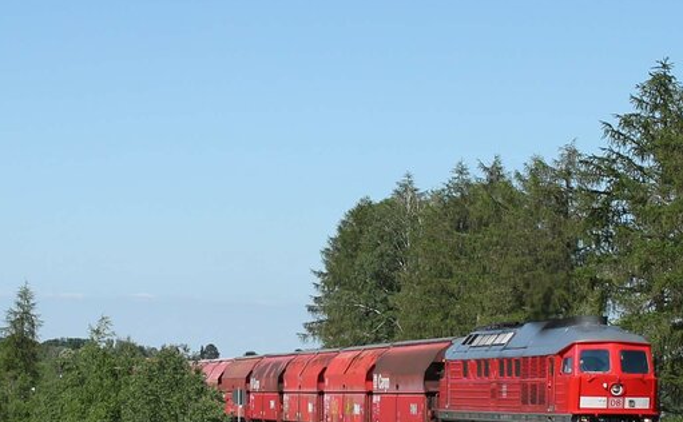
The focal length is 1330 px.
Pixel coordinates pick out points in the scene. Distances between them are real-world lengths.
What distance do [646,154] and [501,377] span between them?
28309mm

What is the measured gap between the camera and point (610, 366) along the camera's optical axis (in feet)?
127

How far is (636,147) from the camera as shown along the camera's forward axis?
68968 mm

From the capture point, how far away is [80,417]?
65248 millimetres

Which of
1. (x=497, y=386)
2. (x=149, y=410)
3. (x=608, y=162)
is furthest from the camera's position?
(x=608, y=162)

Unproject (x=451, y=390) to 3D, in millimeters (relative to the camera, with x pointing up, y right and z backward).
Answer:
(-6548, 3998, -48286)

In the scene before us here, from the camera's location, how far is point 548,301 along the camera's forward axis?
76232 mm

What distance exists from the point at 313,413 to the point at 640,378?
26.9 metres

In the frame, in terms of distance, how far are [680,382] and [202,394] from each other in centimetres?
2067

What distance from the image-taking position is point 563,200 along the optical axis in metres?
76.8

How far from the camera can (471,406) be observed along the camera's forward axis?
46.4 m

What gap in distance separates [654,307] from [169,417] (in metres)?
22.8

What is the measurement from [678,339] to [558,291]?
717 inches

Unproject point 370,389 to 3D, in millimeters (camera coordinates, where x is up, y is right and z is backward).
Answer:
(-7566, 1256, -56290)

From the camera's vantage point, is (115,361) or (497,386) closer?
(497,386)

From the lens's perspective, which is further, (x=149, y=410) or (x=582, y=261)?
(x=582, y=261)

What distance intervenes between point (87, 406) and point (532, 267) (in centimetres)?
2674

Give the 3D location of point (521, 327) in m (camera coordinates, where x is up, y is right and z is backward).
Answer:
(-3.94, 6.08, -44.61)

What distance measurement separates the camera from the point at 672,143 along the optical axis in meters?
60.0

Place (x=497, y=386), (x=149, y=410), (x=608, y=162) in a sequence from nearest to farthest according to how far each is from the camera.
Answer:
(x=497, y=386)
(x=149, y=410)
(x=608, y=162)

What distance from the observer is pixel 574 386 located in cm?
3878

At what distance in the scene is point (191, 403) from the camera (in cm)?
5588
